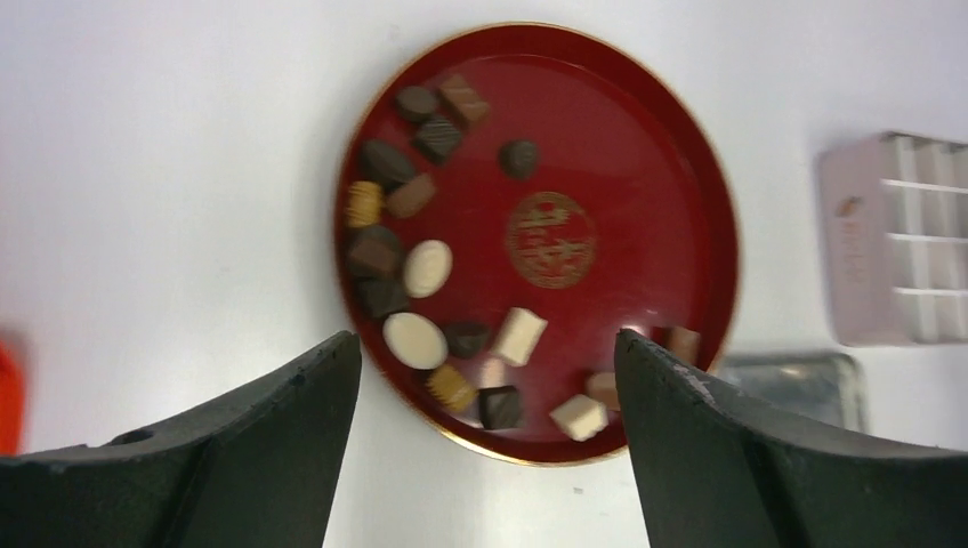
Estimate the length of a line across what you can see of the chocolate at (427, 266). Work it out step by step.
Physical size ≈ 3.7 cm
Endpoints: (421, 297), (434, 240)
Size in the image = sqrt((434 - 421)^2 + (297 - 240)^2) = 58 px
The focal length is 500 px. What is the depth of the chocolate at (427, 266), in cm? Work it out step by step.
Distance from the camera = focal length * physical size / size in the image = 500 * 3.7 / 58 = 31.9 cm
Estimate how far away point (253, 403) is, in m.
0.089
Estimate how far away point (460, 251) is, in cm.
33.2
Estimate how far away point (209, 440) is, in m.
0.071
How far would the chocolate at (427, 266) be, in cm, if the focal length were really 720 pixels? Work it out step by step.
Distance from the camera = focal length * physical size / size in the image = 720 * 3.7 / 58 = 45.9 cm
